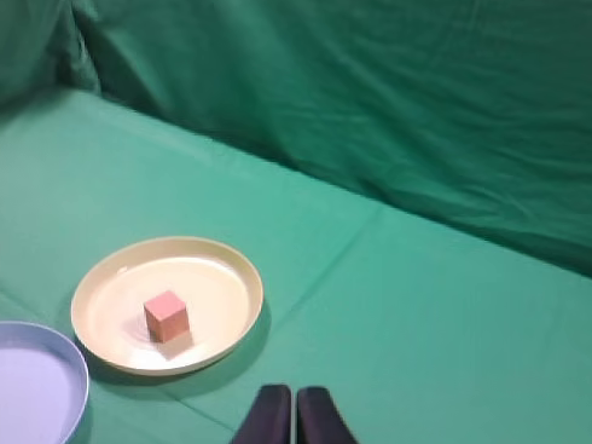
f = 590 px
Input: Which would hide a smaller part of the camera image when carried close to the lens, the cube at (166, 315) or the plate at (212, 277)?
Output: The cube
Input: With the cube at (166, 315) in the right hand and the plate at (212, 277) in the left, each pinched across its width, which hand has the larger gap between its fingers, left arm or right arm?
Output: Left arm
